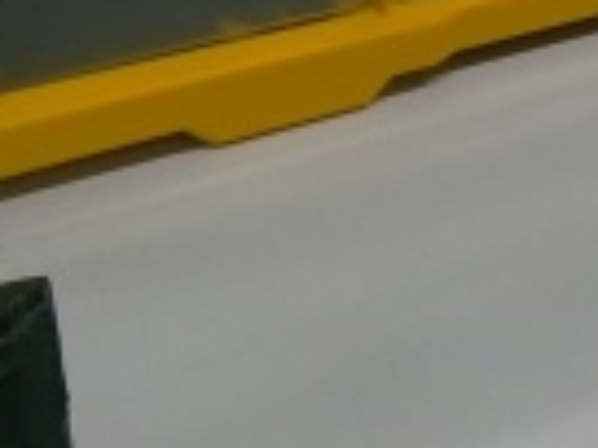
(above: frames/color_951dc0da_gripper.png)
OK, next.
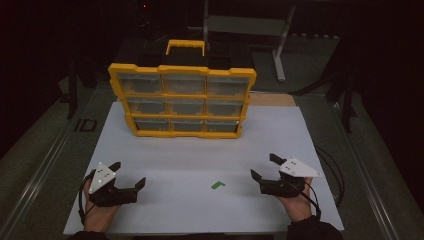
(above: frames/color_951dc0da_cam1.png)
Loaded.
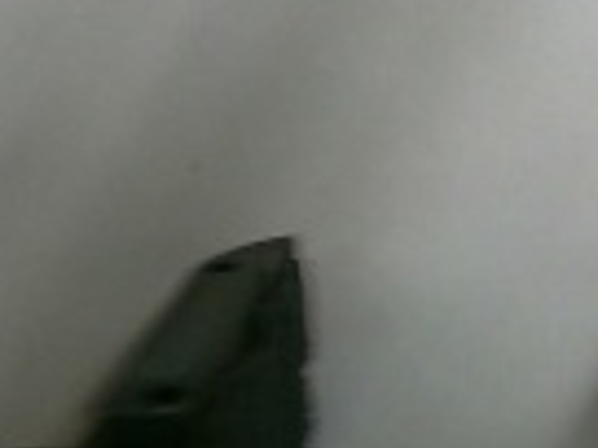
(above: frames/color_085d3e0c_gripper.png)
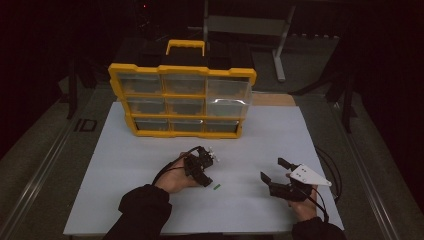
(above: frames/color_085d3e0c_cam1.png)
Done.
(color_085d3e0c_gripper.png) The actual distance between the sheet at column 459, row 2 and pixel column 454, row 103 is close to 0.012 m.
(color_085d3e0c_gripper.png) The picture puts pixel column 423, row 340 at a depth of 0.105 m.
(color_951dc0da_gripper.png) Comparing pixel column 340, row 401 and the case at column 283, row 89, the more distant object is the case at column 283, row 89.
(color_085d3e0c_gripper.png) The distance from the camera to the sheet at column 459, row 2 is 0.109 m.
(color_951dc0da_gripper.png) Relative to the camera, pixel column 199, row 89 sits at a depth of 0.268 m.
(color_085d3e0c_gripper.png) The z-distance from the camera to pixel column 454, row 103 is 0.108 m.
